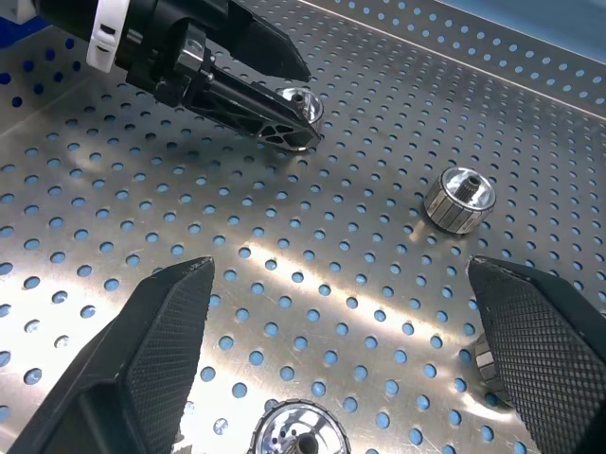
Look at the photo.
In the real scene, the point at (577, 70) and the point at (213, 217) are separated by 38.3 cm, point to point.
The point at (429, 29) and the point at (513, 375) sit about 39.4 cm from each other.
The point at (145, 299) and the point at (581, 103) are 46.1 cm apart.
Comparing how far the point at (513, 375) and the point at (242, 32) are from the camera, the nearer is the point at (513, 375).
